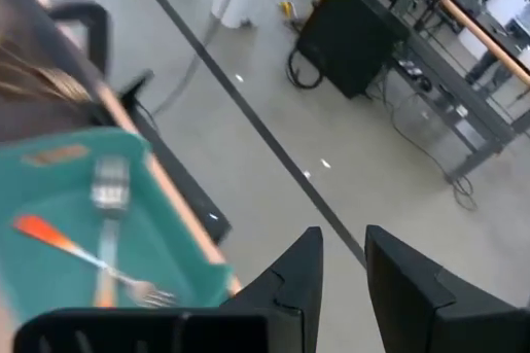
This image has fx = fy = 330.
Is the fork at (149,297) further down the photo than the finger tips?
Yes
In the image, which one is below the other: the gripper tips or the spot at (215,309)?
The spot at (215,309)
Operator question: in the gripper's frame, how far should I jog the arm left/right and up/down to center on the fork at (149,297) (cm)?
Left by 17.5 centimeters, down by 16.9 centimeters
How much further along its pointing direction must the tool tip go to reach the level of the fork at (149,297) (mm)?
171 millimeters
